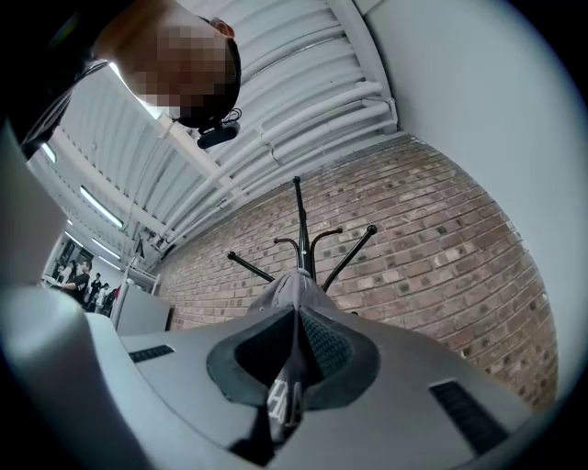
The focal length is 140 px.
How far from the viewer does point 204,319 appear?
81.1 centimetres

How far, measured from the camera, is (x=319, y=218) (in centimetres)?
82.1

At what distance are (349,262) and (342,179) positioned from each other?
637mm

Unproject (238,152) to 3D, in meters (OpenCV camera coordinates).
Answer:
(-0.490, -0.711, 1.048)

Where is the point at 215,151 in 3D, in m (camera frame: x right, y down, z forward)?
(-0.931, -0.983, 1.343)

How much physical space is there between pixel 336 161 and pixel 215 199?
128.1 cm

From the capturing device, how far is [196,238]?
6.090ft

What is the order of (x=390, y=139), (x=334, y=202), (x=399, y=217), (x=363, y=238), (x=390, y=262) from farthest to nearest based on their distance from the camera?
1. (x=390, y=139)
2. (x=334, y=202)
3. (x=399, y=217)
4. (x=390, y=262)
5. (x=363, y=238)

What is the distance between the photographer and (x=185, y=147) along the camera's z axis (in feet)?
3.677

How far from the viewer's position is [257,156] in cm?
116.5

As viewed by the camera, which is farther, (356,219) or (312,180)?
(312,180)

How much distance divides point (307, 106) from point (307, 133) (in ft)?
1.402

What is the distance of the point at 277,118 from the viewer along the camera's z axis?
3.669 feet

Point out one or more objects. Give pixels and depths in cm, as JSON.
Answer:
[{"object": "stand", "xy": [303, 235], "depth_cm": 40.8}]

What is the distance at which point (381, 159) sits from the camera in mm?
845

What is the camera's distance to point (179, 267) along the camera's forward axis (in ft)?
5.350

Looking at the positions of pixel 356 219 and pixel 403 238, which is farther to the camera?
pixel 356 219

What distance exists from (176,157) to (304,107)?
1625 mm
